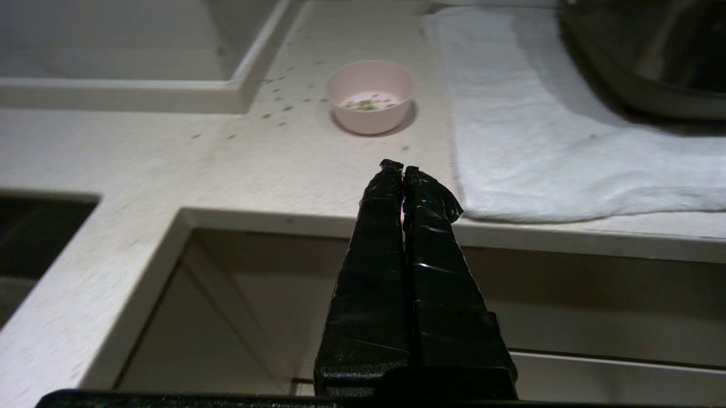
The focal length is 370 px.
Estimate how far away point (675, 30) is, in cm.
38.6
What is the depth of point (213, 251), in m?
0.495
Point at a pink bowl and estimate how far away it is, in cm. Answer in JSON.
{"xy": [371, 85], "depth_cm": 55.3}
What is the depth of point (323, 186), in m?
0.436
